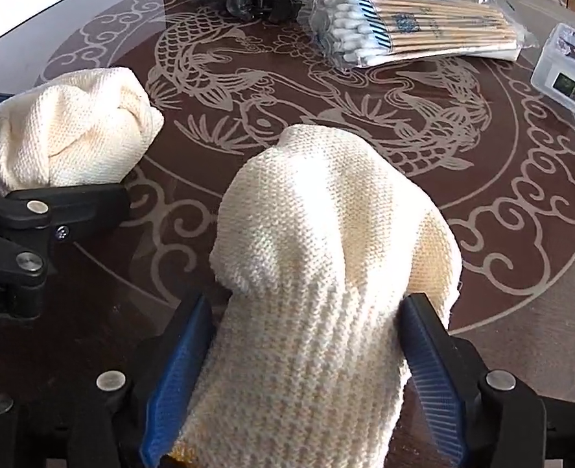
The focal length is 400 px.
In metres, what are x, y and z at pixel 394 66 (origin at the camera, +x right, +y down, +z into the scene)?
(0.066, -0.102, 0.224)

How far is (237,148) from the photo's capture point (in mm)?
176

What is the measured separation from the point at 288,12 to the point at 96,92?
16.4 cm

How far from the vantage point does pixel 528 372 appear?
0.12m

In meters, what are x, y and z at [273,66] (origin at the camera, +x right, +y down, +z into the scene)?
(-0.009, -0.096, 0.216)

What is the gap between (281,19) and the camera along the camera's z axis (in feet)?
0.81

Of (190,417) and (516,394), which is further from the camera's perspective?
(190,417)

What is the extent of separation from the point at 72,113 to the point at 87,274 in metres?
0.06

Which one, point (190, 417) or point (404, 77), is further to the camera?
point (404, 77)

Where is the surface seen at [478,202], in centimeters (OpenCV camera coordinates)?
(8.6, -1.3, 16.5)

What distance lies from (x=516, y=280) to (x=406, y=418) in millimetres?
73

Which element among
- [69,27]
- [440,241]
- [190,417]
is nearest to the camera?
[190,417]

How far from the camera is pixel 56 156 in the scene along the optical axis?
0.12m

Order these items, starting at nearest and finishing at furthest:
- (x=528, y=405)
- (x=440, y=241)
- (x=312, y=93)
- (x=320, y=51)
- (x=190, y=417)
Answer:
(x=528, y=405)
(x=190, y=417)
(x=440, y=241)
(x=312, y=93)
(x=320, y=51)

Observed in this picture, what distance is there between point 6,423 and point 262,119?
16.8 centimetres

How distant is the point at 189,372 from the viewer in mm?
91

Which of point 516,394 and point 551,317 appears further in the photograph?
point 551,317

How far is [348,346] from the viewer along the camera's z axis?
0.09 metres

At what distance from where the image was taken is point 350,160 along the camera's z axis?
0.12 m

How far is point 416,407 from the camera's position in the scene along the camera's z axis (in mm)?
115

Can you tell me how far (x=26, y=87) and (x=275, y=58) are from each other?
16.5cm

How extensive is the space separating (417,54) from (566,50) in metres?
0.12

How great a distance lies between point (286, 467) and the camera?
81 millimetres
